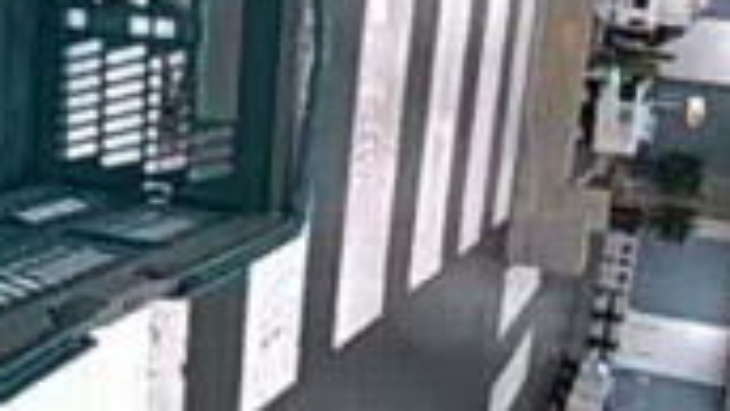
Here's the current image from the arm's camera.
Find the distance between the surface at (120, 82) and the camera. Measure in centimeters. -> Around 50 cm.
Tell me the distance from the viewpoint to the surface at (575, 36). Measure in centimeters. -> About 730 cm from the camera.
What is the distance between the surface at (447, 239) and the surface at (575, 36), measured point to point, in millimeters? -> Roughly 3182 mm in a straight line.
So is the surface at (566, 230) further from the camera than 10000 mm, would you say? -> No.
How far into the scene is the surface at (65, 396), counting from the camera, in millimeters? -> Its depth is about 583 mm.
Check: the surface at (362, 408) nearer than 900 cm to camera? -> Yes.
